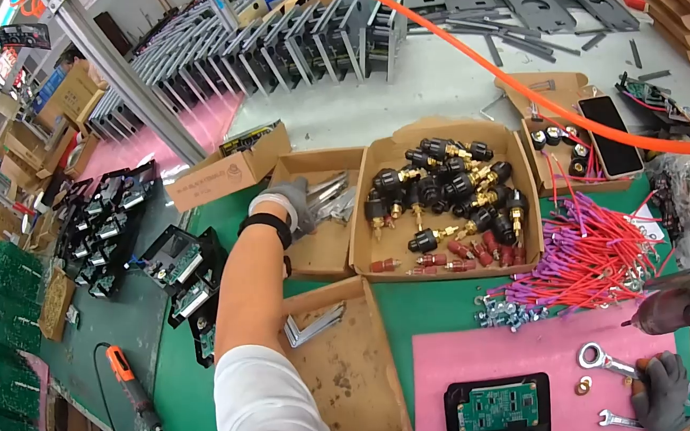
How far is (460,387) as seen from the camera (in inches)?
13.00

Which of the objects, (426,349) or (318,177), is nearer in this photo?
(426,349)

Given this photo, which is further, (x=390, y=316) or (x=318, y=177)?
(x=318, y=177)

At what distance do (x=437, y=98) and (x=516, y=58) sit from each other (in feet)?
0.77

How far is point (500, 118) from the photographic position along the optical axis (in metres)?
0.54

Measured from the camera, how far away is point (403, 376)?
0.38 meters

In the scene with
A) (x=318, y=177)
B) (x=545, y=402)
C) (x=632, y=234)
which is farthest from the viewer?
(x=318, y=177)

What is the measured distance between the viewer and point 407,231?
1.573ft

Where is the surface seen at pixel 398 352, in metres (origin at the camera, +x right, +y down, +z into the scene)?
(0.069, 0.182, 0.401)

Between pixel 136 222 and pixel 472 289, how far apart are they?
77.5cm

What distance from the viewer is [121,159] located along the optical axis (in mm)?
1083

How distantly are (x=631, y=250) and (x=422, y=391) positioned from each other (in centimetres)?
34.9

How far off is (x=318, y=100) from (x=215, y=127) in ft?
1.39

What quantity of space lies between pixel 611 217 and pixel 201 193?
2.058 ft

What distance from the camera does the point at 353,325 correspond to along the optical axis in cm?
43.9

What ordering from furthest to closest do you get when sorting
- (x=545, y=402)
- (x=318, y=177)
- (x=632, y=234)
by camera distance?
(x=318, y=177) → (x=632, y=234) → (x=545, y=402)

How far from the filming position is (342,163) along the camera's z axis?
0.54 m

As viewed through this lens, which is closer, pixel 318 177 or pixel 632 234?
pixel 632 234

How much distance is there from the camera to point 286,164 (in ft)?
1.94

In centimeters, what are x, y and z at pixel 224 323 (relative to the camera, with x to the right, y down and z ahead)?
(-11.7, 10.3, 28.6)

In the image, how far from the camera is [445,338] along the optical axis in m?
0.39

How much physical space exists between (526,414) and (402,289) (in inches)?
9.51

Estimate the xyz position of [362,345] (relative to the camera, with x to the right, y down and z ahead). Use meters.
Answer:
(0.021, 0.178, 0.422)
